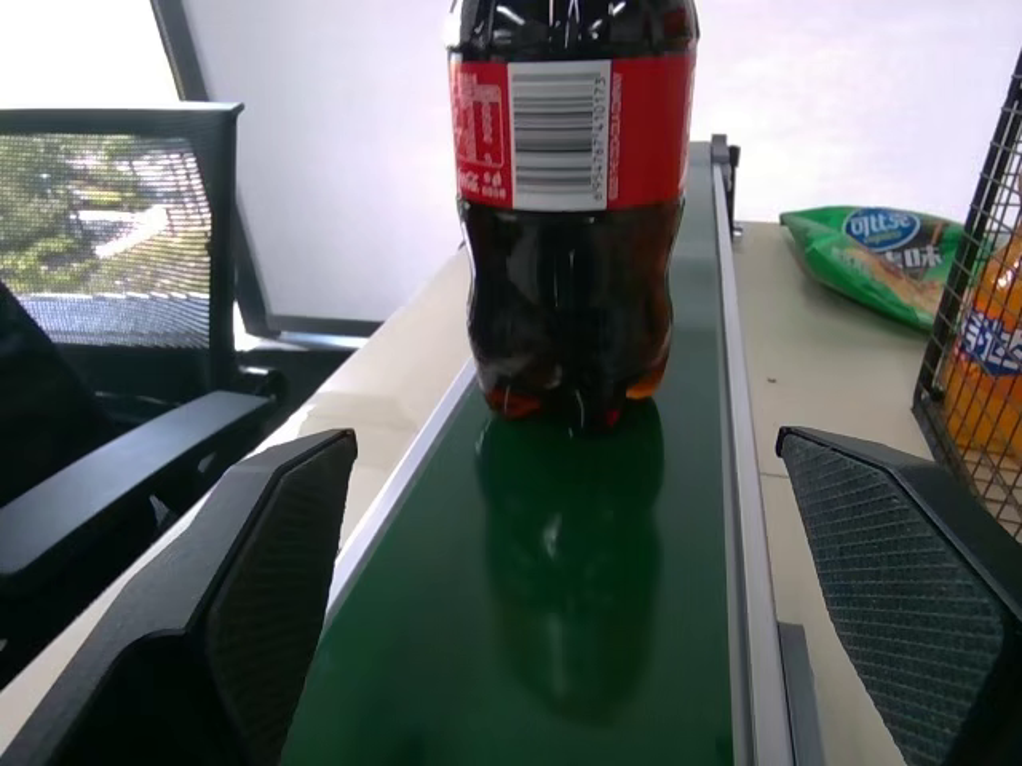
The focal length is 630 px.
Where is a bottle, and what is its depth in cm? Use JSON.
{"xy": [569, 88], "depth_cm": 12.8}
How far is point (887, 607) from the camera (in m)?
0.073
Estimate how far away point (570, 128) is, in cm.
13.2
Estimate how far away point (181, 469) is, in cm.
46.5
